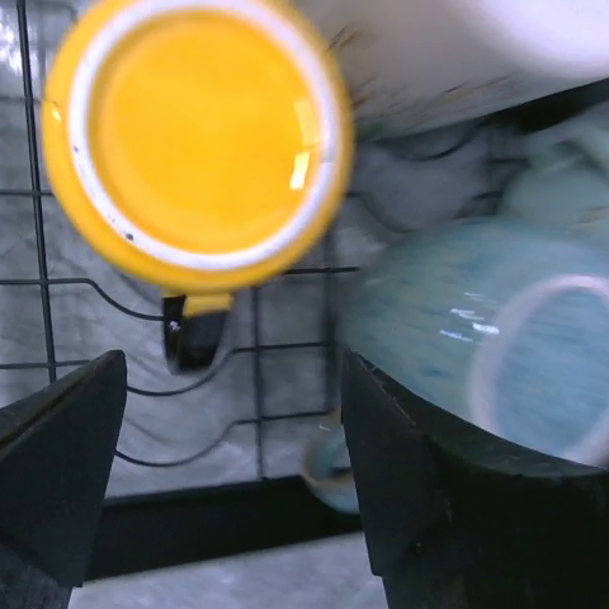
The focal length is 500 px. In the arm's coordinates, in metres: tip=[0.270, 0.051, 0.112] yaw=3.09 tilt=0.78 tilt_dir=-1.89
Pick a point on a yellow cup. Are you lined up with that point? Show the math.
Yellow cup: pixel (202, 141)
Where the gripper would land if lowered vertically: (221, 352)
Gap right in the picture ≈ -0.010 m
Gap up in the picture ≈ 0.062 m
Picture right, in the arm's axes = (cos(yaw), sin(yaw)) = (cos(3.09), sin(3.09)) = (-0.999, 0.052)
Picture up, in the arm's axes = (-sin(yaw), cos(yaw)) = (-0.052, -0.999)
Move = gap right × picture right + gap up × picture up = -0.010 × (-0.999, 0.052) + 0.062 × (-0.052, -0.999) = (0.007, -0.062) m
New position = tip + move = (0.270, 0.051) + (0.007, -0.062) = (0.277, -0.011) m
Length of the move = √(0.007² + (-0.062)²) = 0.062 m
Lined up (within 0.02 m)? 0.062 ≥ 0.02, so no
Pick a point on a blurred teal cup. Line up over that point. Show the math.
Blurred teal cup: pixel (492, 344)
Where the gripper would land if lowered vertically: (221, 352)
Gap right in the picture ≈ 0.083 m
Gap up in the picture ≈ 0.003 m
Picture right, in the arm's axes = (cos(yaw), sin(yaw)) = (cos(3.09), sin(3.09)) = (-0.999, 0.052)
Picture up, in the arm's axes = (-sin(yaw), cos(yaw)) = (-0.052, -0.999)
Move = gap right × picture right + gap up × picture up = 0.083 × (-0.999, 0.052) + 0.003 × (-0.052, -0.999) = (-0.083, 0.001) m
New position = tip + move = (0.270, 0.051) + (-0.083, 0.001) = (0.187, 0.052) m
Length of the move = √((-0.083)² + 0.001²) = 0.083 m
Lined up already (within 0.02 m)? 0.083 ≥ 0.02, so no
